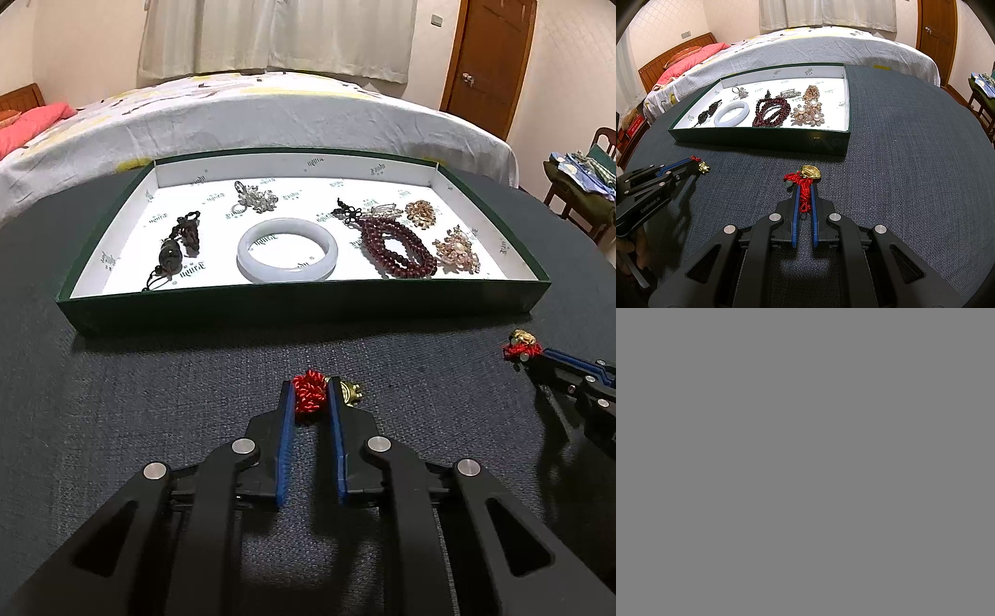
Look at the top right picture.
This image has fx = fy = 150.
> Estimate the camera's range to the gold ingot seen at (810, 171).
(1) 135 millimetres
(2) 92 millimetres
1
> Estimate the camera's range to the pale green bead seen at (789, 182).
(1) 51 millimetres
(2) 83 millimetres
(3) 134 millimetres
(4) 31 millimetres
3
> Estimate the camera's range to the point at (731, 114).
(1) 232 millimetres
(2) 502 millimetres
1
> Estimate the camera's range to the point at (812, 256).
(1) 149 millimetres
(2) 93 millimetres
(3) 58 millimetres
2
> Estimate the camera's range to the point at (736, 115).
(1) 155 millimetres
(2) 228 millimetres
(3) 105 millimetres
2
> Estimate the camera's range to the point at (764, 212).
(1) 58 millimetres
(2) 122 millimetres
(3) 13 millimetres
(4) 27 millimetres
2
